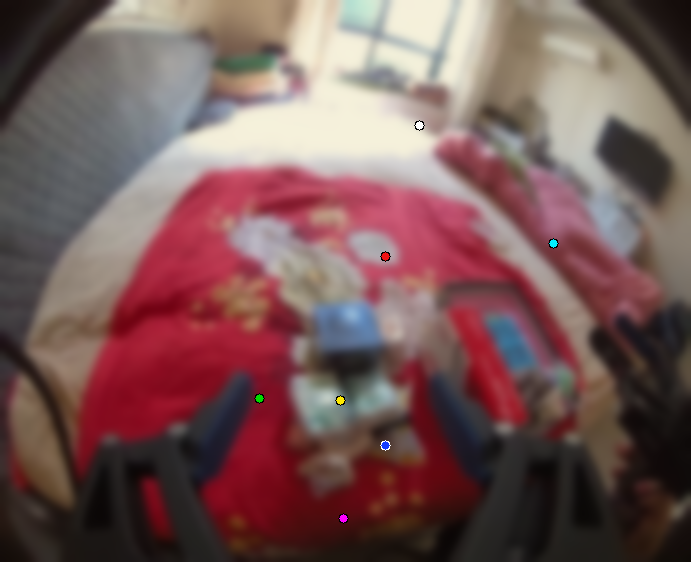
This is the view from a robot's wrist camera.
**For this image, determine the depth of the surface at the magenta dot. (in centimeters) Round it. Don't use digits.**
Twenty-two centimetres.

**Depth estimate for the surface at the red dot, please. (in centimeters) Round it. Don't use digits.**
Fifty centimetres.

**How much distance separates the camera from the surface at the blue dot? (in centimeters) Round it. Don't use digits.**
Twenty-six centimetres.

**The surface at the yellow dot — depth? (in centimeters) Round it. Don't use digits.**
Twenty-six centimetres.

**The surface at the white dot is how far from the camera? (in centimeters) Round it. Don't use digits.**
One hundred seventy-eight centimetres.

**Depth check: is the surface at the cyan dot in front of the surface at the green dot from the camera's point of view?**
No.

